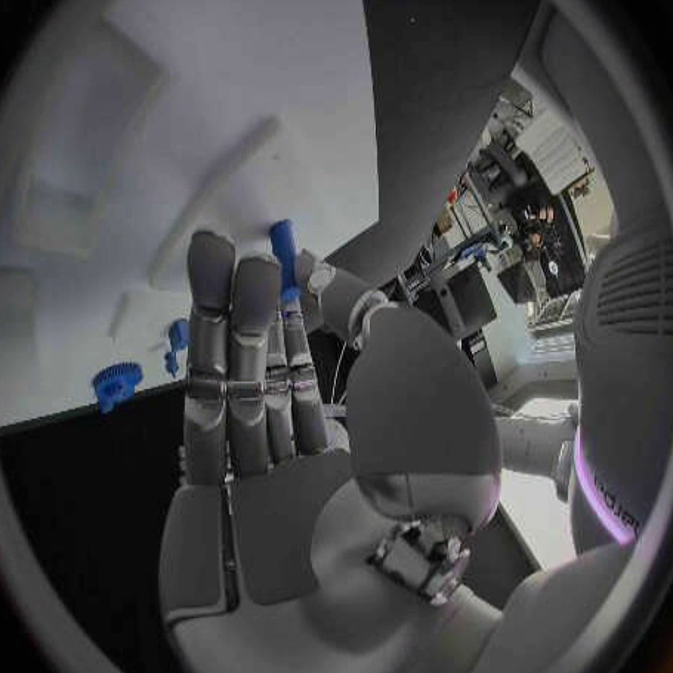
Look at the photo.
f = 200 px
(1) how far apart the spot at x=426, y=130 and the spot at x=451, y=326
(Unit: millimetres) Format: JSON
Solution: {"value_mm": 1085}
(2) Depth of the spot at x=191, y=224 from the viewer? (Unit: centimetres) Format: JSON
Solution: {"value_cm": 8.1}
